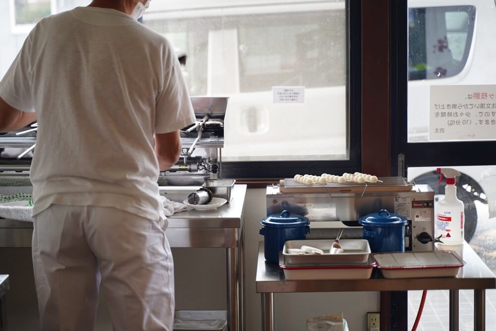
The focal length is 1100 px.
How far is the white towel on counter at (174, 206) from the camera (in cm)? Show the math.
Opposite edges: (163, 206), (186, 206)
Actual span ≈ 7.9 cm
Apparent span = 186 − 163 = 23 px
Depth = focal length × actual span ÷ apparent span = 1100 × 7.9 ÷ 23 = 377.8 cm
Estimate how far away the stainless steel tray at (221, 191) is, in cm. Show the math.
Opposite edges: (202, 185), (234, 185)
Actual span ≈ 11.0 cm
Apparent span = 234 − 202 = 32 px
Depth = focal length × actual span ÷ apparent span = 1100 × 11.0 ÷ 32 = 378.1 cm
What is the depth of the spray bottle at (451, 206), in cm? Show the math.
Opposite edges: (449, 168), (449, 246)
Actual span ≈ 26.2 cm
Apparent span = 246 − 168 = 78 px
Depth = focal length × actual span ÷ apparent span = 1100 × 26.2 ÷ 78 = 369.5 cm
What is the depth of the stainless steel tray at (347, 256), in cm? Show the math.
Opposite edges: (282, 252), (371, 251)
Actual span ≈ 27.1 cm
Apparent span = √((371 − 282)² + (252 − 251)²) = 89 px
Depth = focal length × actual span ÷ apparent span = 1100 × 27.1 ÷ 89 = 334.9 cm
